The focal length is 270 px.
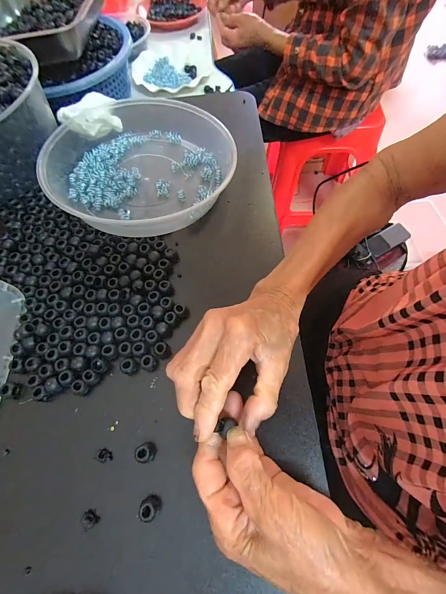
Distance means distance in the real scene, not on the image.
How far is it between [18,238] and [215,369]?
30.7 cm

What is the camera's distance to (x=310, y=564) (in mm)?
149

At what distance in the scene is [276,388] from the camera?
0.209 m

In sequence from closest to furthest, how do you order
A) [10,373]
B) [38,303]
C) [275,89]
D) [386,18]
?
1. [10,373]
2. [38,303]
3. [386,18]
4. [275,89]

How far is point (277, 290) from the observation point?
0.251 meters

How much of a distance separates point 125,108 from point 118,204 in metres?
0.163

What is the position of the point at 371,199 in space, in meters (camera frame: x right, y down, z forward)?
(0.157, -0.103, 0.289)

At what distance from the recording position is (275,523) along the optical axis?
0.154m

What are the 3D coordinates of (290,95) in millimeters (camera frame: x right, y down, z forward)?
(182, -542, 733)

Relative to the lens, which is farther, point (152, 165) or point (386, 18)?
point (386, 18)

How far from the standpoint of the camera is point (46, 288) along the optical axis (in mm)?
304

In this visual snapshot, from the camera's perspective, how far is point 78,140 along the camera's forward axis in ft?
1.334

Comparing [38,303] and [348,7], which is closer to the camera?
[38,303]

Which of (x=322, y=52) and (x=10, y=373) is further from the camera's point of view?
(x=322, y=52)

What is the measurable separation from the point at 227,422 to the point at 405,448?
0.176m

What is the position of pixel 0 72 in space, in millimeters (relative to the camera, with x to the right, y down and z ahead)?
(-259, -261, 317)

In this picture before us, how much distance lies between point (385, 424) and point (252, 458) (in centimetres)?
17.3

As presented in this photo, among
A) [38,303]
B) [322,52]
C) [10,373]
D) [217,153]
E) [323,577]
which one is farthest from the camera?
[322,52]

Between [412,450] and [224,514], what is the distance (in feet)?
0.589

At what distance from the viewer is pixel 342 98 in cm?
70.5

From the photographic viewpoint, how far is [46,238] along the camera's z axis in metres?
0.333

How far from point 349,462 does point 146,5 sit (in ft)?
3.952

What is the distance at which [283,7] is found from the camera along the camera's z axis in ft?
2.582
